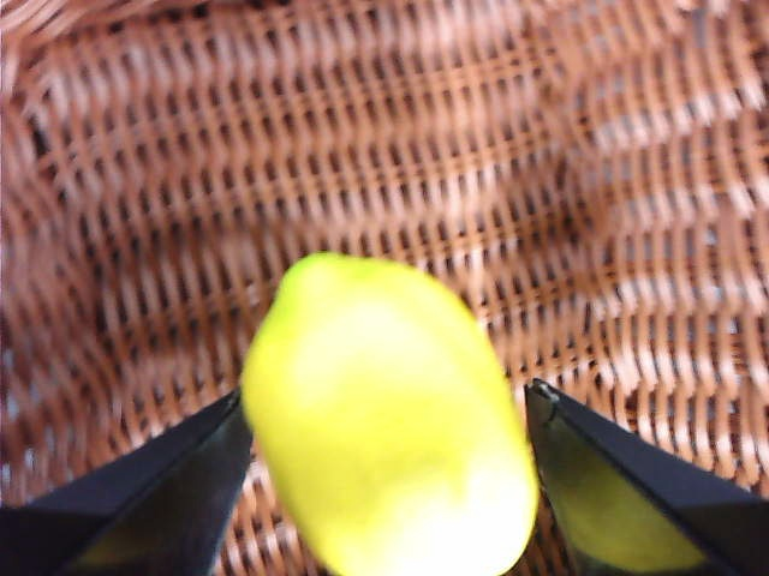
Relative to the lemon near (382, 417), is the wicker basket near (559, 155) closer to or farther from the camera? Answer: farther
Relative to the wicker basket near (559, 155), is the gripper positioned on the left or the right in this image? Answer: left
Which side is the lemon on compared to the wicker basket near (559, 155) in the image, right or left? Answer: left
